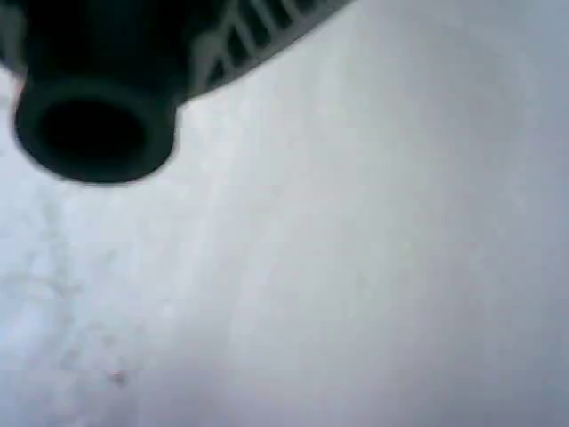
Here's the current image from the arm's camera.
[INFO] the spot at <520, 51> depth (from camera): 17 centimeters
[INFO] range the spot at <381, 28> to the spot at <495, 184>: 9 centimeters
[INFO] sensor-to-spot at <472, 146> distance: 19 centimeters
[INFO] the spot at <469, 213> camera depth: 20 centimeters
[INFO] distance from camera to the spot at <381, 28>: 17 centimeters
